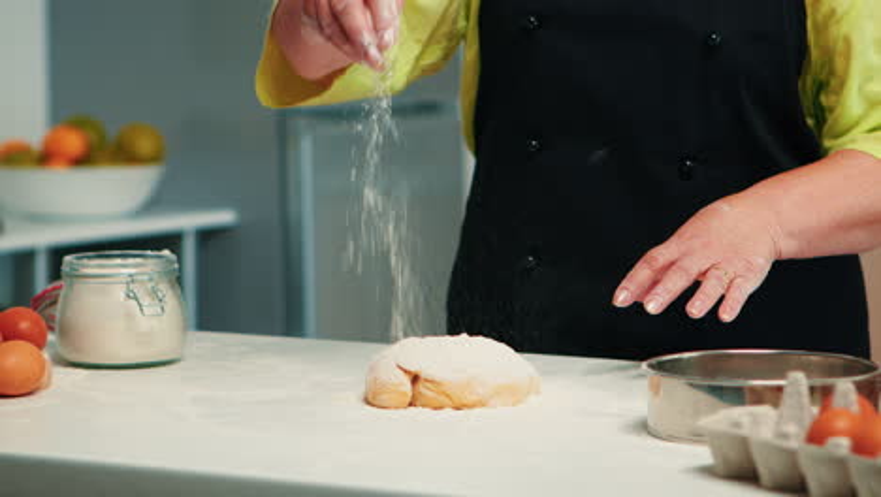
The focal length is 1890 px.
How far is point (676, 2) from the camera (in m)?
1.95
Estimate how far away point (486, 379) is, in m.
1.59
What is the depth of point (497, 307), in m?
2.06
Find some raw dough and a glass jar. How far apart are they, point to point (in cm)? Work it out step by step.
Raw dough: at (450, 375), depth ≈ 158.9 cm
Glass jar: at (121, 309), depth ≈ 175.9 cm
Difference across the image ≈ 31.0 cm
Depth difference = 175.9 − 158.9 = 17.0 cm
Straight-line distance = √(difference across the image² + depth difference²) = √(31.0² + 17.0²) = 35.4 cm
